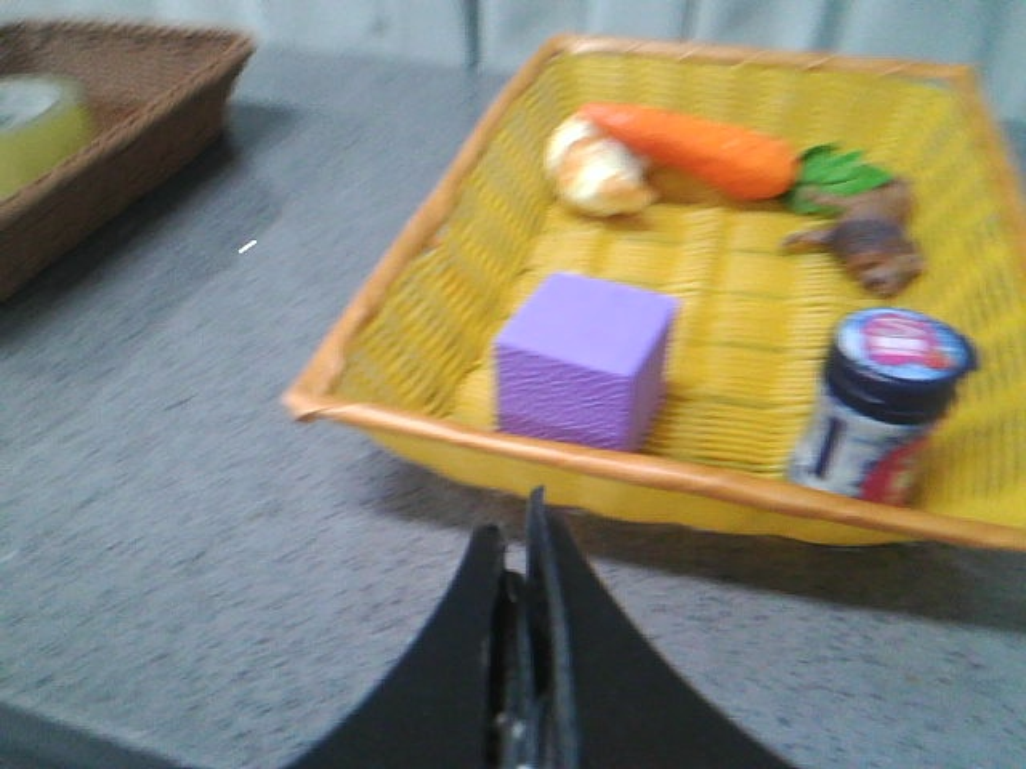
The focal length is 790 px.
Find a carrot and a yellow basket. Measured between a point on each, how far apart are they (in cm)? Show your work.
Carrot: pixel (735, 159), depth ≈ 48.3 cm
Yellow basket: pixel (401, 369), depth ≈ 35.6 cm
Gap across the image ≈ 22.6 cm
Depth gap = 48.3 − 35.6 = 12.7 cm
Distance = √(gap across the image² + depth gap²) = √(22.6² + 12.7²) = 25.9 cm
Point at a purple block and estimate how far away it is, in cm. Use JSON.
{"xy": [582, 351], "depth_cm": 31.2}
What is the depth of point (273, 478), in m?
0.359
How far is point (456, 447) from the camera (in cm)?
28.3
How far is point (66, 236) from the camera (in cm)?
49.2
